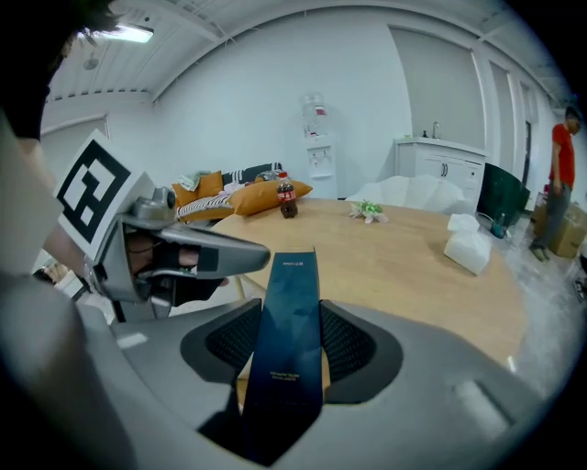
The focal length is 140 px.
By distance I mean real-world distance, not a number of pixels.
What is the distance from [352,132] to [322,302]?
5.875 feet

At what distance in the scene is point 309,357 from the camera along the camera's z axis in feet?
0.223

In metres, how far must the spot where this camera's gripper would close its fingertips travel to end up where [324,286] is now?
0.137

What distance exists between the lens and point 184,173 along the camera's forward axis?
2141 mm

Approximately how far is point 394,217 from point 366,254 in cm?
22.6

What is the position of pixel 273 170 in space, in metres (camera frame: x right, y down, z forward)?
(-0.209, -0.794, 1.665)

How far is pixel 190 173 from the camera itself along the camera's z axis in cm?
179.2

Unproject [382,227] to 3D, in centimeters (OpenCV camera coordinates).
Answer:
(25.4, -1.6, 34.5)

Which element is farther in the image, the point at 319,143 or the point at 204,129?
the point at 204,129

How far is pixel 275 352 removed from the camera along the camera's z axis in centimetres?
7.3

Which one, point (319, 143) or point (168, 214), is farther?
point (319, 143)

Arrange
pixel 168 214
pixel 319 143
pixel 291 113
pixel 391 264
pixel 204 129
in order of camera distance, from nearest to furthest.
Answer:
pixel 168 214 → pixel 391 264 → pixel 319 143 → pixel 291 113 → pixel 204 129

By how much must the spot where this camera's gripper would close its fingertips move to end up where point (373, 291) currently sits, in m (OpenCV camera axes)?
(0.140, 0.040, 0.086)

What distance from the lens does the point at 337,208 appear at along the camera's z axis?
19.64 inches

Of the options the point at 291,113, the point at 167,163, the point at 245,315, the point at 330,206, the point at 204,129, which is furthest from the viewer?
the point at 167,163

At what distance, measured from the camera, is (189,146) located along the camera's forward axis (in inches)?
72.60

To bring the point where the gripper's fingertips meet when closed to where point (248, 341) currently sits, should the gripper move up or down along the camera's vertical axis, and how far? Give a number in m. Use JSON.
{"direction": "down", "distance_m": 0.018}

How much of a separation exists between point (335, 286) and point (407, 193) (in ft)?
3.695

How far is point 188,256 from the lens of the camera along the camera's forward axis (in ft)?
0.297

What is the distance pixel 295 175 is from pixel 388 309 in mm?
1772

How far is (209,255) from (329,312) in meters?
0.092

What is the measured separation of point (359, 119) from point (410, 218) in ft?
4.900

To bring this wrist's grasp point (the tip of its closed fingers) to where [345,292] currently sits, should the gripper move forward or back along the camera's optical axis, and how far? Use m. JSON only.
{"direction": "forward", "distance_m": 0.097}

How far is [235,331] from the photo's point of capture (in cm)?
6.5

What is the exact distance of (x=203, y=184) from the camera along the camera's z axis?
1882 millimetres

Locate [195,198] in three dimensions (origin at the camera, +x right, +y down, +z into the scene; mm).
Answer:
(-1493, -543, 1923)
